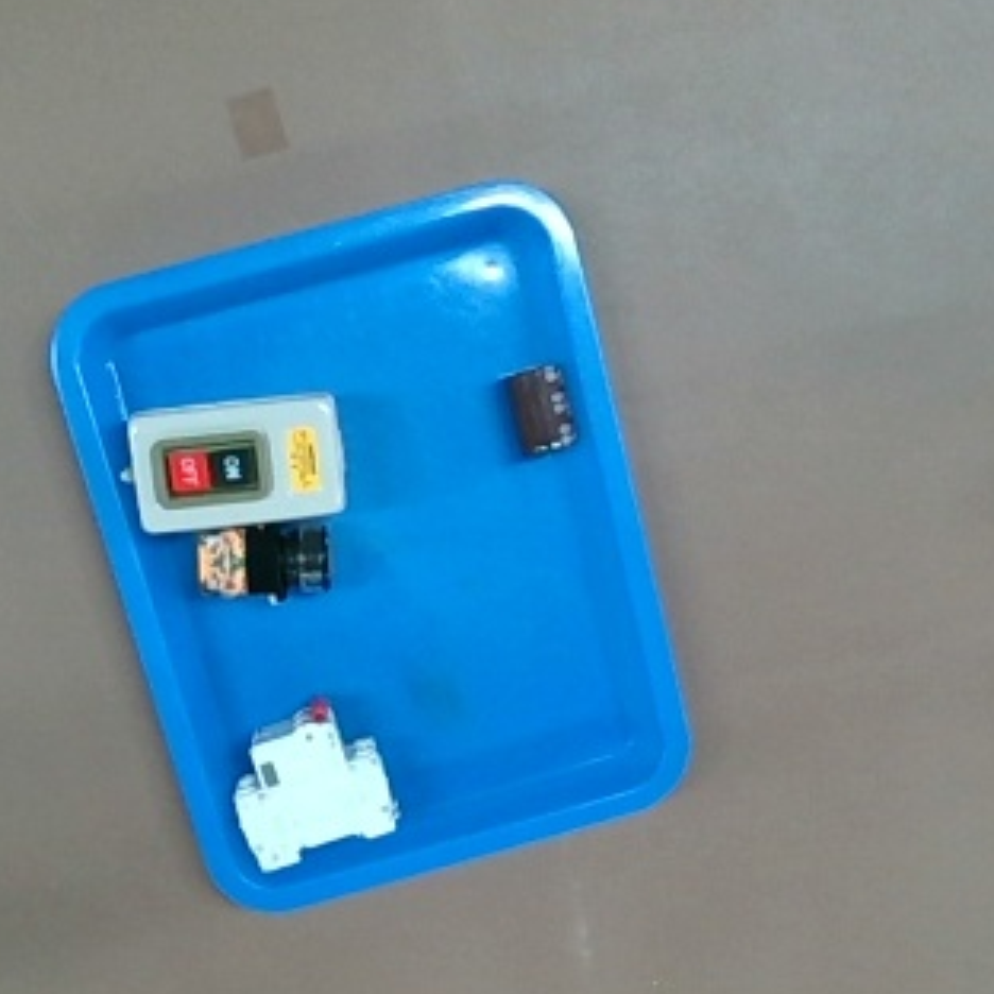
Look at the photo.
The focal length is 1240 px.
The blue tray at (492, 641) is roughly 26.3 cm across.
From where the picture was taken, the blue tray at (492, 641) is about 66.9 cm away.
